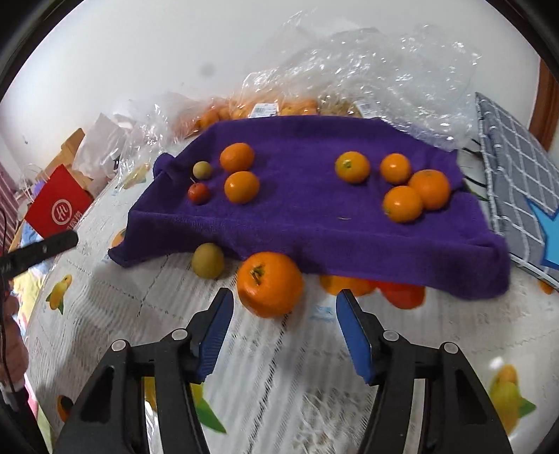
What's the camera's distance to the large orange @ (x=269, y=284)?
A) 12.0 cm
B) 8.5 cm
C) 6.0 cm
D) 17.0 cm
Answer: A) 12.0 cm
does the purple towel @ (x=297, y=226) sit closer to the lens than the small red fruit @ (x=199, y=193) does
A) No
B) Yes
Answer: B) Yes
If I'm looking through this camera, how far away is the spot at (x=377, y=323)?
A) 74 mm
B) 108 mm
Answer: A) 74 mm
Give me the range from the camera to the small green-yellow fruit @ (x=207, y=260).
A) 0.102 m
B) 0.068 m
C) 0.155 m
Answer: C) 0.155 m
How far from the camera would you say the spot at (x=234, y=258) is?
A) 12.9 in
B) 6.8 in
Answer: B) 6.8 in
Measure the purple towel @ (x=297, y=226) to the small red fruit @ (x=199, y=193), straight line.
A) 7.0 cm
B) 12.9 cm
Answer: B) 12.9 cm
